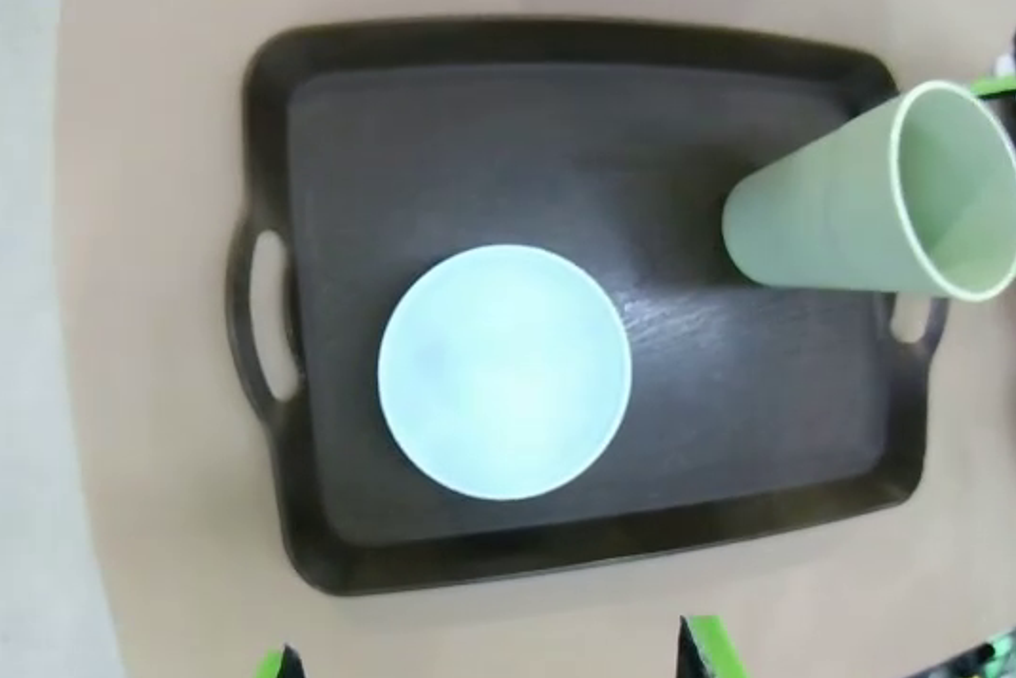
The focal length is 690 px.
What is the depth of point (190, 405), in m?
0.336
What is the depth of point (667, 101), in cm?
37.1
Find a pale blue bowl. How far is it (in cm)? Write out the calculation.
Position in the image: (504, 371)
Endpoints: (504, 245), (504, 500)
Apparent size = 500 - 245 = 255 px
Physical size ~ 12.0 cm
Depth = focal length * physical size / apparent size = 690 * 12.0 / 255 = 32.5 cm
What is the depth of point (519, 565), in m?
0.368
